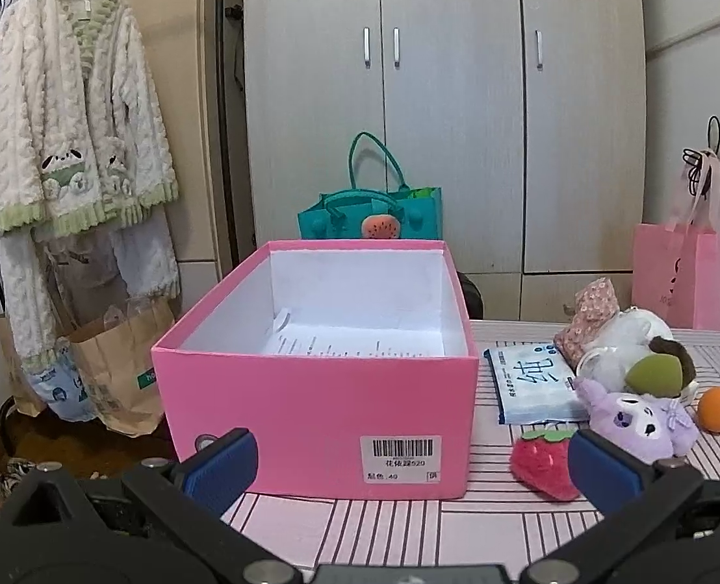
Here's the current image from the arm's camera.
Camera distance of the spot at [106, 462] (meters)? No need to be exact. About 1.33 meters.
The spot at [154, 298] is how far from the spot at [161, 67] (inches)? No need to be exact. About 27 inches.
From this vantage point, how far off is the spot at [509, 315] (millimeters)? About 1305 millimeters.
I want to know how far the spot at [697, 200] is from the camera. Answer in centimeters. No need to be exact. About 82 centimeters.
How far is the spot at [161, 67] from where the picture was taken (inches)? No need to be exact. About 48 inches.
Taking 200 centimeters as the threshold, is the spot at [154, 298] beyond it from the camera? Nope.
